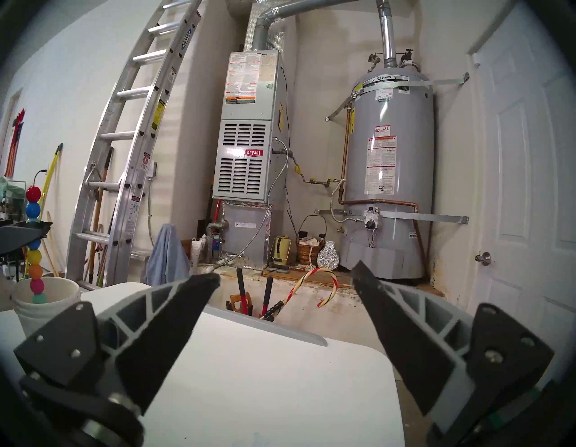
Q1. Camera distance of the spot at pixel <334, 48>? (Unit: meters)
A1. 2.019 m.

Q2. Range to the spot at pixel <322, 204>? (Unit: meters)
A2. 2.005 m.

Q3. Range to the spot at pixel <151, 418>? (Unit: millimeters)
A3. 184 mm.

